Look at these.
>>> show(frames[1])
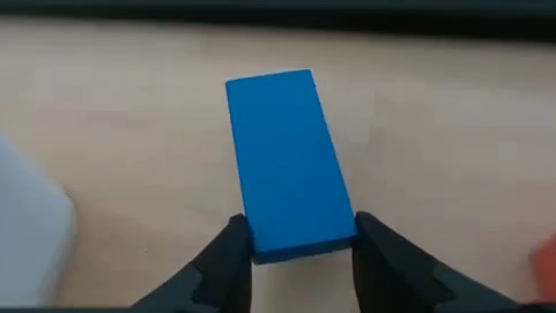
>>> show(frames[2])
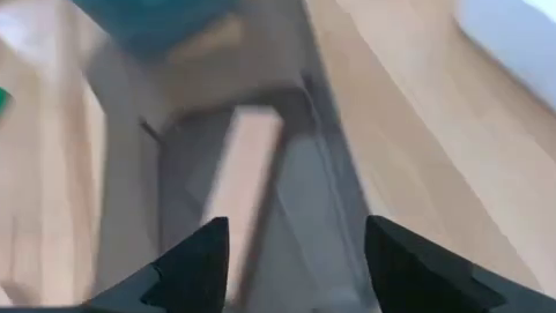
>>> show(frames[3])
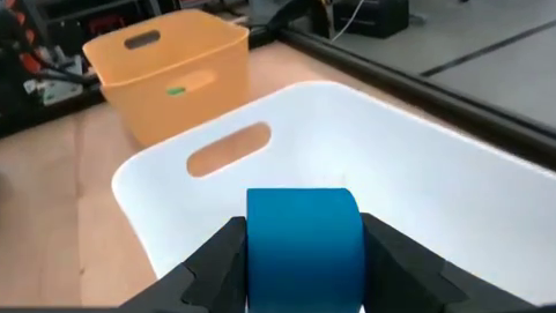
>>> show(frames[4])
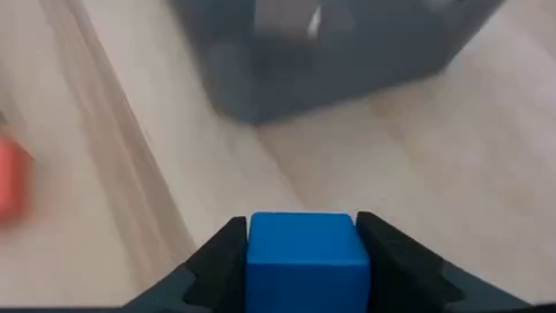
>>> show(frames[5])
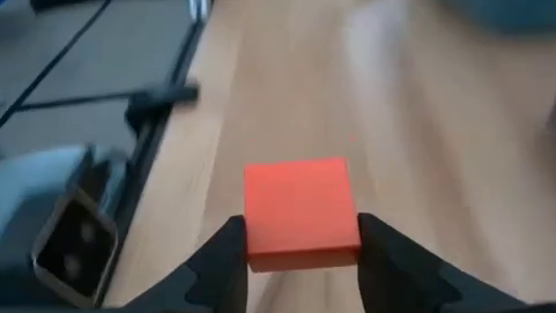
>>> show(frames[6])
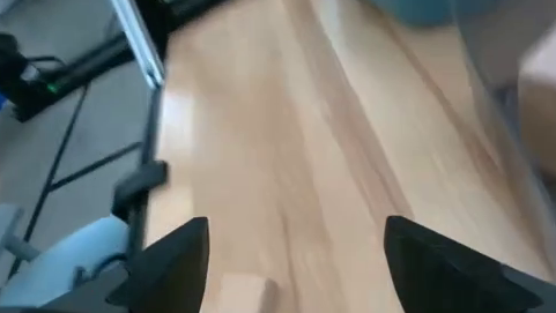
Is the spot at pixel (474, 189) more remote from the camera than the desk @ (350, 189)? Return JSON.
{"value": false}
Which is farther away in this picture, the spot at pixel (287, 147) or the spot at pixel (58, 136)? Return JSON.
{"value": "spot at pixel (58, 136)"}
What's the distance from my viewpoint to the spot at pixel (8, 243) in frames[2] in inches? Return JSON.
{"value_in": 10.5}
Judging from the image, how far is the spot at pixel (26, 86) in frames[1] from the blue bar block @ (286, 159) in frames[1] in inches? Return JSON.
{"value_in": 6.8}
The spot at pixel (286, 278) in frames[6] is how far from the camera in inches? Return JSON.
{"value_in": 8.1}
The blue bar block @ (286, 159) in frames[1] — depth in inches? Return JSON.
{"value_in": 4.5}
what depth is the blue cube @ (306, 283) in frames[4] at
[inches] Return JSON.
{"value_in": 3.1}
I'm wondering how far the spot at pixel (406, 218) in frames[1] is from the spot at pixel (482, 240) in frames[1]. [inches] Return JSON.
{"value_in": 1.0}
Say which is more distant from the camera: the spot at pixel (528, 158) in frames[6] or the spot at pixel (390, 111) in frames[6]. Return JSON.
{"value": "spot at pixel (390, 111) in frames[6]"}
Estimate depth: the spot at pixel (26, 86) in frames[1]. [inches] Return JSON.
{"value_in": 7.9}
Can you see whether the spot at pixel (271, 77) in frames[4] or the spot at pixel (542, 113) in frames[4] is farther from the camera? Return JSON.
{"value": "spot at pixel (542, 113) in frames[4]"}
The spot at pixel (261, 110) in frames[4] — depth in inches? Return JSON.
{"value_in": 6.2}
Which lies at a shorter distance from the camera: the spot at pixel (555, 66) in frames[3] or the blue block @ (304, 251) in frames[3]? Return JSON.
{"value": "blue block @ (304, 251) in frames[3]"}
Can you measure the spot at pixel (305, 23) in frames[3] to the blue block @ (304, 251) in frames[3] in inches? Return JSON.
{"value_in": 20.3}
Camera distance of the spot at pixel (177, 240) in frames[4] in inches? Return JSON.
{"value_in": 5.7}
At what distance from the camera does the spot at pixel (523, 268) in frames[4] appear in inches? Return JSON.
{"value_in": 5.7}
